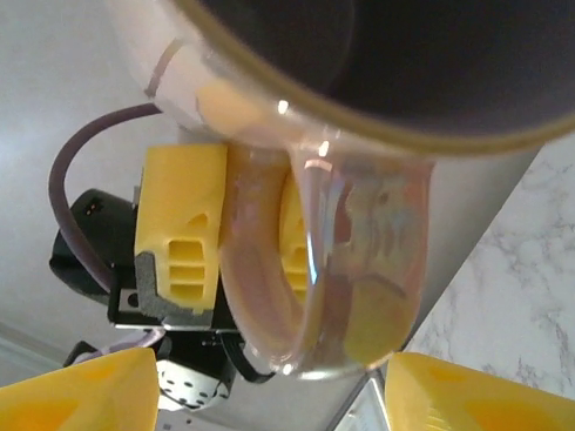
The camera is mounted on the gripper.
Query: Between pixel <88, 184> and pixel <132, 390>, how far is it, in centimeters?
Result: 63.9
Query: How far away from the viewer does pixel <88, 184> sit, in centimeters?
Result: 65.6
Query: Let me know the depth of pixel <194, 308>. [centimeters]
Result: 15.3
Query: Of pixel <132, 390> and pixel <169, 240>, which one is farther from the camera?
Result: pixel <169, 240>
Query: What's the front-to-back distance from pixel <455, 399> to pixel <353, 397>, relative to the camera, in centimeters?
Result: 73.9
Query: What's the depth to pixel <9, 294>, in centimeters?
Result: 73.1
Query: Distance from pixel <9, 294> to pixel <353, 397>, in centimeters?
Result: 59.7
